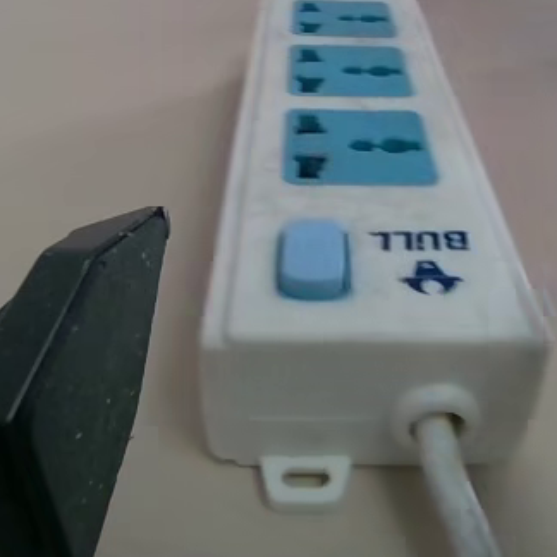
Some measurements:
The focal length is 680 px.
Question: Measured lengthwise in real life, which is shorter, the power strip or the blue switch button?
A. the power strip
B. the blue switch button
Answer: B

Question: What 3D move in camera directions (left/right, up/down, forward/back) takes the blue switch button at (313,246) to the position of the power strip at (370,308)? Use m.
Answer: right by 0.010 meters, down by 0.010 meters and back by 0.007 meters

